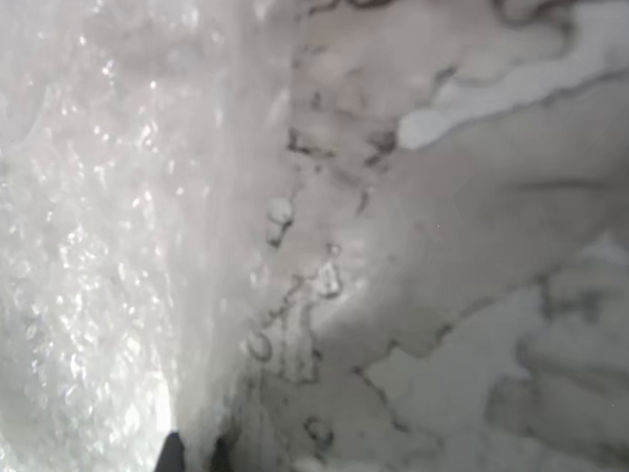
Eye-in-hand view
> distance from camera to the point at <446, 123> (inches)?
That's 2.2 in.
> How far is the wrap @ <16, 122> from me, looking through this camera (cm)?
Maybe 8.7 cm.
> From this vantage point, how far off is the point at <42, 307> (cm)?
Maybe 10.7 cm.
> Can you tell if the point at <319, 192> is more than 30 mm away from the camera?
yes
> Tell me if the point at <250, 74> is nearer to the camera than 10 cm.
yes
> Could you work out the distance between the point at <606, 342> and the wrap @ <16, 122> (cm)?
About 10.4 cm.
